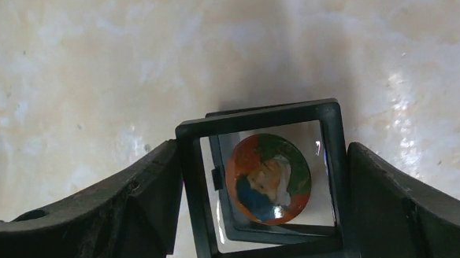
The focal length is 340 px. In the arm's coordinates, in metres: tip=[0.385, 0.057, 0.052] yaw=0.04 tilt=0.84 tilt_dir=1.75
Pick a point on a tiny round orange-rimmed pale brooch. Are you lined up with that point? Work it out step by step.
Tiny round orange-rimmed pale brooch: pixel (268, 178)
Going straight down, the gripper lands at: (266, 149)
Offset right in the picture ≈ 0.003 m
Offset up in the picture ≈ -0.012 m
Picture right, in the arm's axes = (cos(yaw), sin(yaw)) = (cos(0.04), sin(0.04)) = (0.999, 0.040)
Picture up, in the arm's axes = (-sin(yaw), cos(yaw)) = (-0.040, 0.999)
Move = offset right × picture right + offset up × picture up = 0.003 × (0.999, 0.040) + (-0.012) × (-0.040, 0.999) = (0.003, -0.012) m
Goal = tip + move = (0.385, 0.057) + (0.003, -0.012) = (0.388, 0.045) m
Length of the move = √(0.003² + (-0.012)²) = 0.012 m
Lined up (within 0.02 m)? 0.012 < 0.02, so yes
